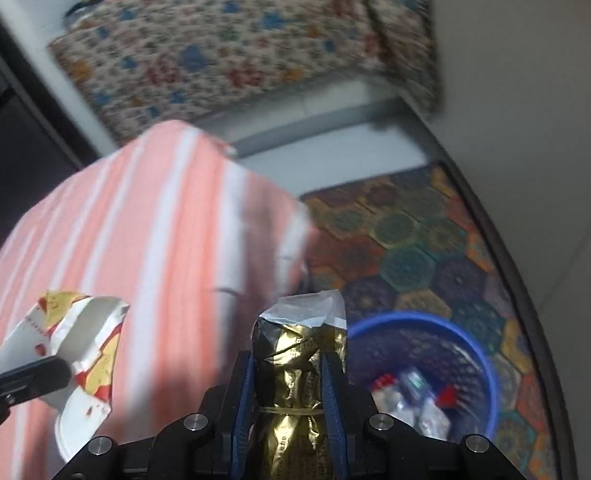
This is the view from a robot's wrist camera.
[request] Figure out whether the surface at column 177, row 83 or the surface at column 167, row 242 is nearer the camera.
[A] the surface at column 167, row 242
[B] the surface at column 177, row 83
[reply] [A]
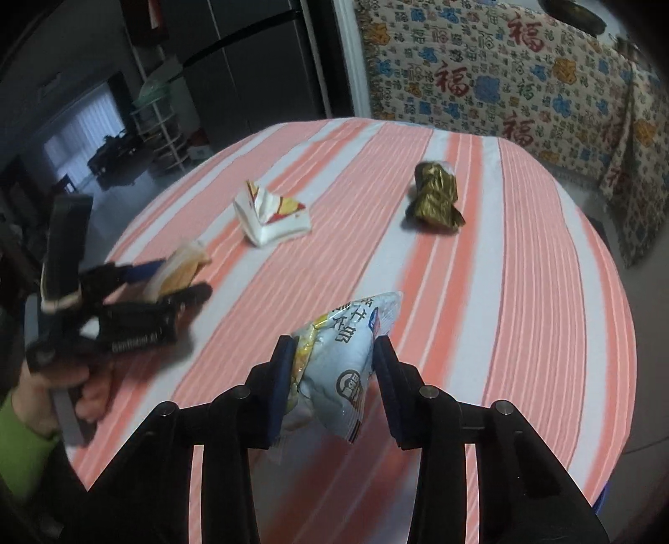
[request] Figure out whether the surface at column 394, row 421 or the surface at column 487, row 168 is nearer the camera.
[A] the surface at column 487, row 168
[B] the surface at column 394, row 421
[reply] [B]
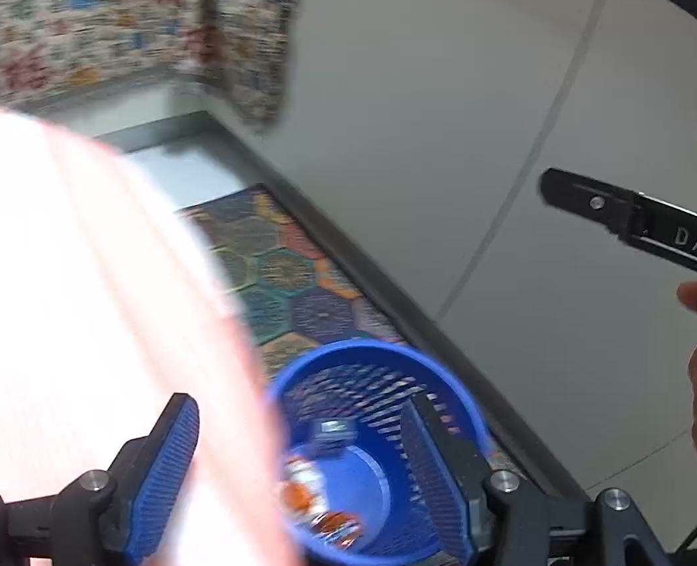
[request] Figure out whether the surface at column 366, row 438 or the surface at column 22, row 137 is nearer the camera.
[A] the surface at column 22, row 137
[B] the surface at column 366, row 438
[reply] [A]
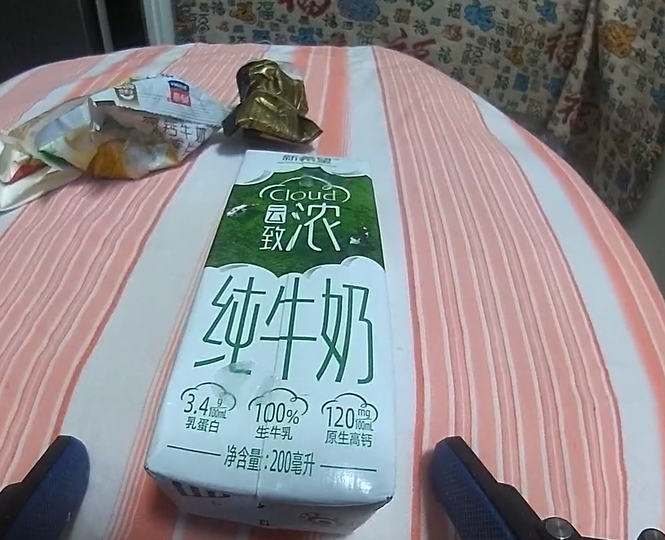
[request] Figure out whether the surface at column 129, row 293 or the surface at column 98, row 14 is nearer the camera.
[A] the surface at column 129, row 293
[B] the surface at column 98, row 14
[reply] [A]
